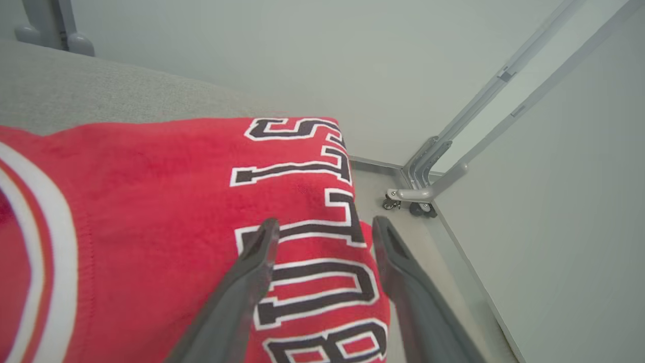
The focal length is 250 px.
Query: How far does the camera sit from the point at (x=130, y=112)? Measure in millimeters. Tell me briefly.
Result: Close to 233 mm.
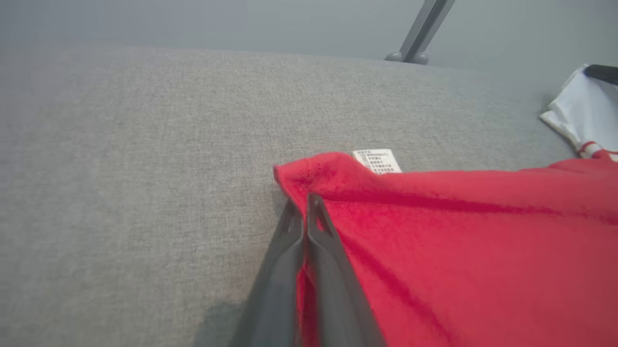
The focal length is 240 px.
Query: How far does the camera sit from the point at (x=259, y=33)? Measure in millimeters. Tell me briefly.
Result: Close to 423 mm.
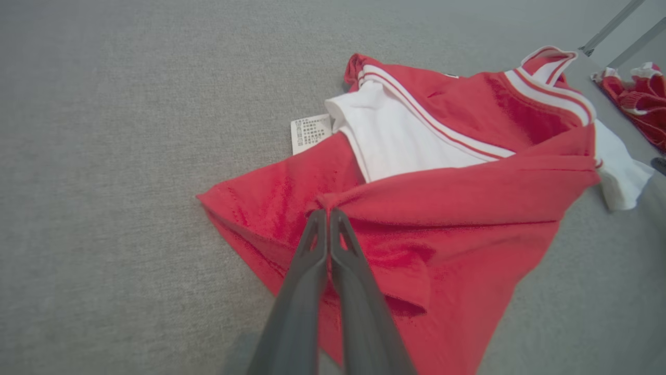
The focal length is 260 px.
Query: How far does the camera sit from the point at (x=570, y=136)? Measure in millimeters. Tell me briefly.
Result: Close to 169 mm.
